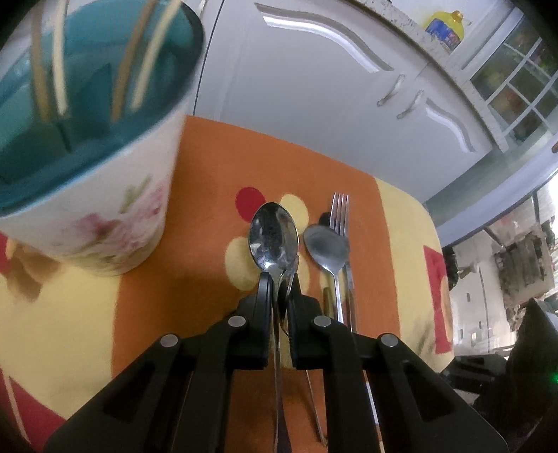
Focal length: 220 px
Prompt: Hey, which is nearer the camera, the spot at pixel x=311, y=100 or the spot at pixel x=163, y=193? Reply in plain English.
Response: The spot at pixel x=163, y=193 is closer.

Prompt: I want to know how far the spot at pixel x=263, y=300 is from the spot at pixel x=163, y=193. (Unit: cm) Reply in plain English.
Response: Roughly 7 cm in a straight line.

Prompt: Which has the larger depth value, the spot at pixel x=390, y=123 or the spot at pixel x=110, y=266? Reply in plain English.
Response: The spot at pixel x=390, y=123 is the farther one.

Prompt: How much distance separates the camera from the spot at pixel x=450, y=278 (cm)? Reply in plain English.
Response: 73 cm from the camera.

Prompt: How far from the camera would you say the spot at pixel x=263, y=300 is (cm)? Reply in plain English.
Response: Around 9 cm.

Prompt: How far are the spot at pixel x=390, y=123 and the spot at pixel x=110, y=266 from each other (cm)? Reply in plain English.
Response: approx 62 cm

